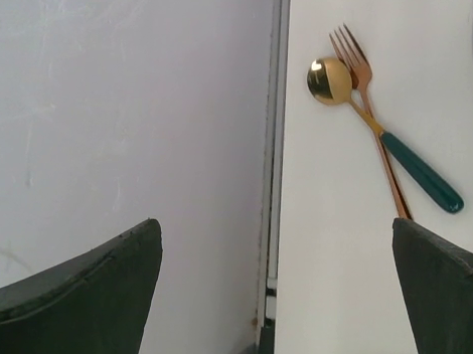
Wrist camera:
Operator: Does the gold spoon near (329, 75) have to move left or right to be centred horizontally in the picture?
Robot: left
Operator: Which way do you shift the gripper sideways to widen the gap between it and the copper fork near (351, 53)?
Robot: left
